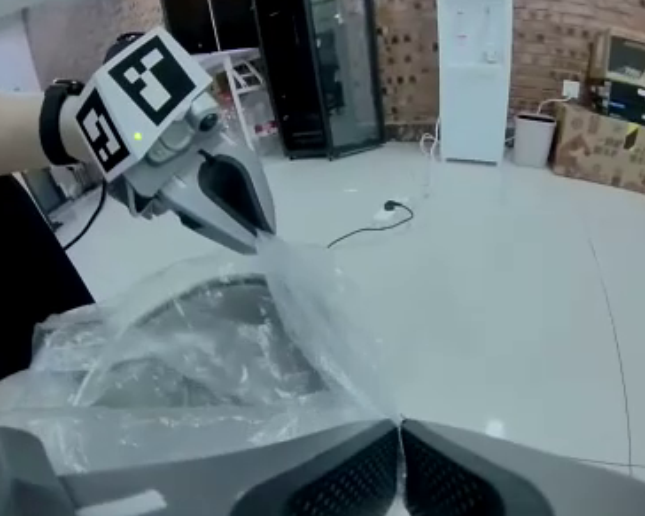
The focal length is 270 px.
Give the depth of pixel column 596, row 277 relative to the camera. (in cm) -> approx. 44.1 cm
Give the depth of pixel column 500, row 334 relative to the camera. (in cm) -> approx. 42.9 cm
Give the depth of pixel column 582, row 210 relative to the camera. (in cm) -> approx. 67.2 cm
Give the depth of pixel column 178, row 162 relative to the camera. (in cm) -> approx. 21.5 cm
